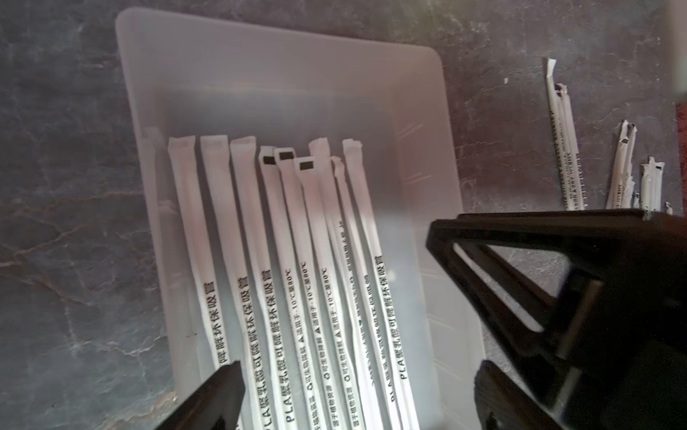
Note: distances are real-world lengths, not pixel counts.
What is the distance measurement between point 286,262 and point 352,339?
7.3cm

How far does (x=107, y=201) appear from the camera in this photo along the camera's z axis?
0.516ft

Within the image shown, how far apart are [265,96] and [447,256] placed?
0.154 meters

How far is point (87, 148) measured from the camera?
156mm

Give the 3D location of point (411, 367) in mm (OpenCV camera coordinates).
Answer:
(55, 115, 214)

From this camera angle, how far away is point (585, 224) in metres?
0.093

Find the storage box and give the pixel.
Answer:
(265, 63)

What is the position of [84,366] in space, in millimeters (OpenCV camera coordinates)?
(-135, 74, 147)

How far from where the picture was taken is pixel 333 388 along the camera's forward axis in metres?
0.188

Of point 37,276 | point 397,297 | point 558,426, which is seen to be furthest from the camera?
point 397,297

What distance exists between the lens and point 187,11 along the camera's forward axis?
0.181m

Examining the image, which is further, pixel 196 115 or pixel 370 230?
pixel 370 230

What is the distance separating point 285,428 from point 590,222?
0.196m

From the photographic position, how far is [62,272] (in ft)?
0.485

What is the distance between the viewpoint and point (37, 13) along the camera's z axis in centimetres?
15.4

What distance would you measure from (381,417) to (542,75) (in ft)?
1.270

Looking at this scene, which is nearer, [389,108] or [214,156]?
[214,156]

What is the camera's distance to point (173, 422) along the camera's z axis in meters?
0.069
